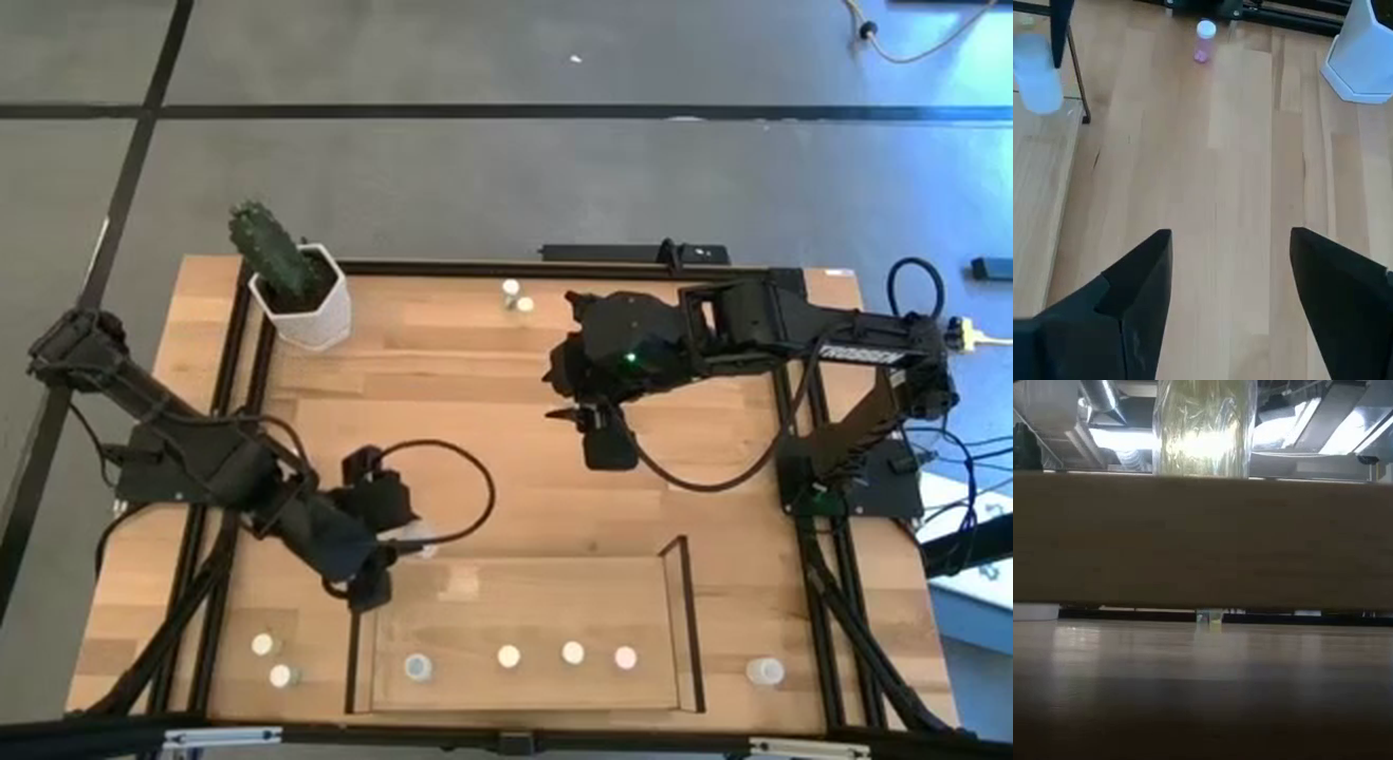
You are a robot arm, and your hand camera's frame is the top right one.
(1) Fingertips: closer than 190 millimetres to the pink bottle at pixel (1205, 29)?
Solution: nope
